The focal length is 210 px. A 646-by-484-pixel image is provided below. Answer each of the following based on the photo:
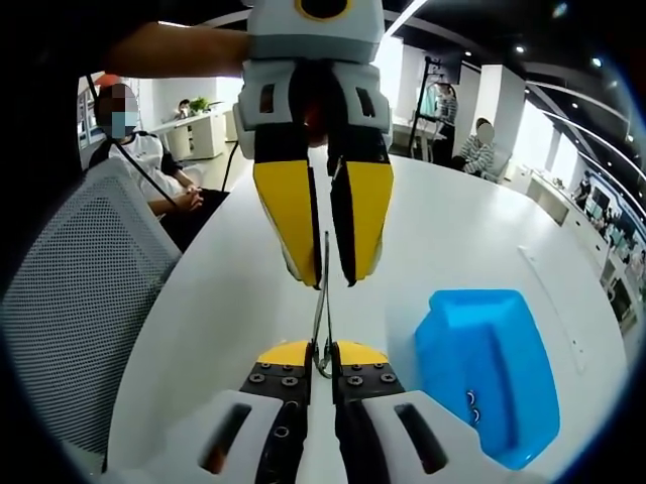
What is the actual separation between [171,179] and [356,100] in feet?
2.883

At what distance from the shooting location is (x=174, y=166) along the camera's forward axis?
0.724 meters

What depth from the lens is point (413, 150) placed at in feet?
6.728

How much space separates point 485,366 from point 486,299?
0.069 metres

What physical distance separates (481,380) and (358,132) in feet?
0.731

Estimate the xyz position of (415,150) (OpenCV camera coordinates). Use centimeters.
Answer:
(101.2, -106.9, 205.0)

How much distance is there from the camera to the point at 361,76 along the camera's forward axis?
9.2 cm

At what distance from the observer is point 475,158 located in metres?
1.597

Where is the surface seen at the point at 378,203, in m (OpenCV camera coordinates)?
(0.020, -0.017, 0.079)

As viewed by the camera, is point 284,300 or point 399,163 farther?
point 399,163

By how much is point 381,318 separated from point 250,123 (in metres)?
0.183

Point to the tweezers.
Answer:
(322, 292)

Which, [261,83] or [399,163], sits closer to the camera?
[261,83]

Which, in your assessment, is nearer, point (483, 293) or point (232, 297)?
point (483, 293)

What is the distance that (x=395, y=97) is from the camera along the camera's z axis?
301.0 cm

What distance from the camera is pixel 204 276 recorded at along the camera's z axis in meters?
0.205

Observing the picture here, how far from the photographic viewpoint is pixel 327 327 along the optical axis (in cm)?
17.7

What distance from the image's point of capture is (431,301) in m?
0.144
